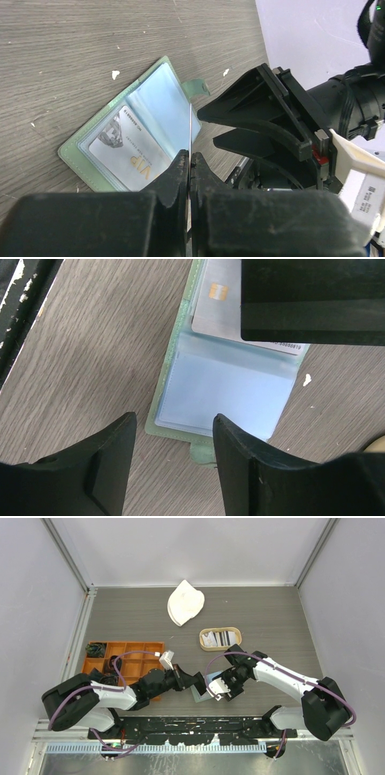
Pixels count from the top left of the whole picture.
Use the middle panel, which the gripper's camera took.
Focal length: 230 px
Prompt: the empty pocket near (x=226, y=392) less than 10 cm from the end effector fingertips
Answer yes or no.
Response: Yes

